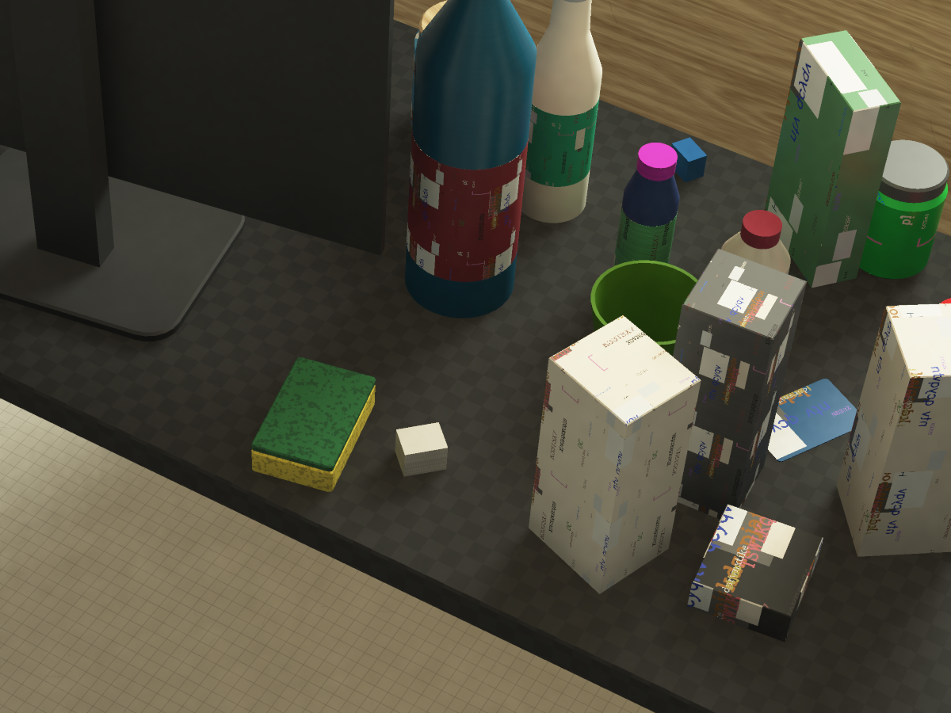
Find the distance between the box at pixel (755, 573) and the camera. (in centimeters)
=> 151 cm.
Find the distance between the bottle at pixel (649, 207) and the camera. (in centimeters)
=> 167 cm.
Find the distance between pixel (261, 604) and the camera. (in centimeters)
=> 253 cm.
